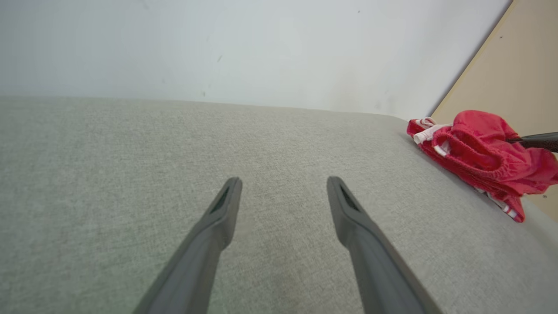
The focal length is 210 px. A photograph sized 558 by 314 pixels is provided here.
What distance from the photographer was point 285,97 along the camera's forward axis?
58.0 cm

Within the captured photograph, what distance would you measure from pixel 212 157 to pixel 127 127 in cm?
7.4

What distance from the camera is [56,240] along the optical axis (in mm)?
90

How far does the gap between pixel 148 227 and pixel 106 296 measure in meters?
0.032

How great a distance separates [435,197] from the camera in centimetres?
21.6

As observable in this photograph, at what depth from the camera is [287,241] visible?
0.394 feet

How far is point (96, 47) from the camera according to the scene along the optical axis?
33.6 cm

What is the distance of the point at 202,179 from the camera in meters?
0.140

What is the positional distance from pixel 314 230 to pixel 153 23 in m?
0.420

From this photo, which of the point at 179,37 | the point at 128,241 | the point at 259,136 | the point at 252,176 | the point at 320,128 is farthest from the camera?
the point at 179,37

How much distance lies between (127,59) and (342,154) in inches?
15.63

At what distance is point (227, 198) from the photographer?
85 mm

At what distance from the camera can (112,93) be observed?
1.271 ft

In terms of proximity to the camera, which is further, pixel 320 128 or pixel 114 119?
pixel 320 128

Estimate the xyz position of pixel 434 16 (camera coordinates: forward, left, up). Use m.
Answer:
(0.615, -0.473, 0.402)

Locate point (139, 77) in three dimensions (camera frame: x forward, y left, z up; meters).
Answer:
(0.396, 0.260, 0.138)

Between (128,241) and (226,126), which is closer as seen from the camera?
(128,241)
